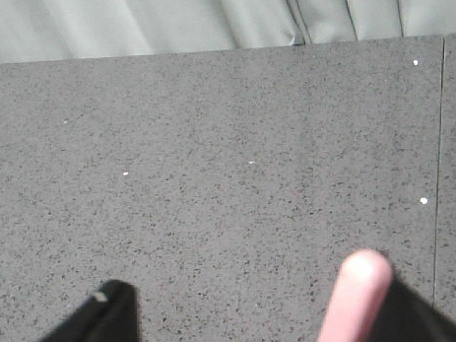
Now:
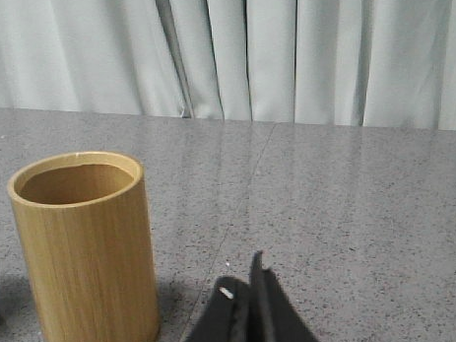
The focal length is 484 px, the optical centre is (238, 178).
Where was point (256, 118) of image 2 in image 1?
[410, 32]
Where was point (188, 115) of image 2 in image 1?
[302, 42]
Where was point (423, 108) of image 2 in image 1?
out of view
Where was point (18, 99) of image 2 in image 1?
[75, 48]
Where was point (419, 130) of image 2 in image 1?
out of view
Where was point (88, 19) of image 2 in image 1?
out of view
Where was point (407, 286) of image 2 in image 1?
out of view
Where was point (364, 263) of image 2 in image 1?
out of view
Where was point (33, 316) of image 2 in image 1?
out of view
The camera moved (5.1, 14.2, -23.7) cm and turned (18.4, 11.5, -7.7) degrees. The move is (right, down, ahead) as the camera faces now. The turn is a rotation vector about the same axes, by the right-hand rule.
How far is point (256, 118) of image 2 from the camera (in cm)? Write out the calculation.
Same point in image 1: (410, 32)
Lens distortion: small
With the camera's turn undone = (410, 32) rotated by (-18.4, -11.5, 7.7) degrees = (308, 211)
Parallax in y = 211 − 118 = 93 px
Pixels from centre = 211 − 178 = 33 px
Depth = (focal length × move down − pixels from centre × move ahead) ÷ parallax = (484 × 14.2 − 33 × (-23.7)) ÷ 93 = (6872.8 − (-782.1)) ÷ 93 = 7654.9 ÷ 93 = 82.3 cm
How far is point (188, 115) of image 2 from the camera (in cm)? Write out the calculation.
Same point in image 1: (302, 42)
Lens distortion: small
With the camera's turn undone = (302, 42) rotated by (-18.4, -11.5, 7.7) degrees = (210, 204)
Parallax in y = 204 − 115 = 89 px
Pixels from centre = 204 − 178 = 26 px
Depth = (focal length × move down − pixels from centre × move ahead) ÷ parallax = (484 × 14.2 − 26 × (-23.7)) ÷ 89 = (6872.8 − (-616.2)) ÷ 89 = 7489 ÷ 89 = 84.1 cm
